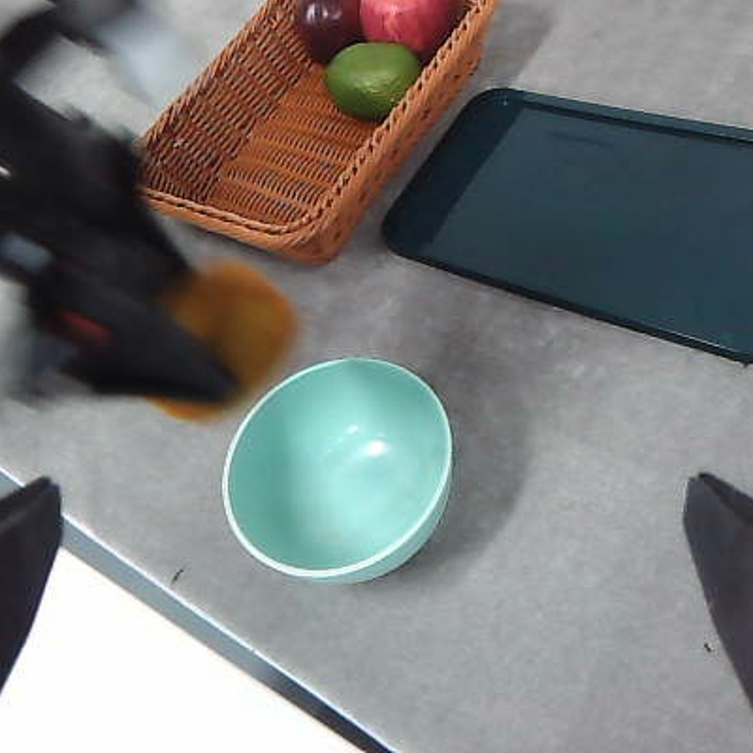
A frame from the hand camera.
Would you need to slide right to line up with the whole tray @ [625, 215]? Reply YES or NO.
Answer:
YES
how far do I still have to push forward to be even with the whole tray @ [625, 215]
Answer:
In the gripper's forward direction, the gap from the tips to the whole tray @ [625, 215] measures 40.6 centimeters.
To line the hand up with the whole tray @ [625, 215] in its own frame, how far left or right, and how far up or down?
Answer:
To center the whole tray @ [625, 215] on the tool axis, the gripper moves 15.7 centimeters right and 7.1 centimeters down.
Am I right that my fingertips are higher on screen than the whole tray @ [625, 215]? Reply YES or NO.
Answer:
NO.
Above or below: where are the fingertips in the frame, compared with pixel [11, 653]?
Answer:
The fingertips appear above pixel [11, 653] in the frame.
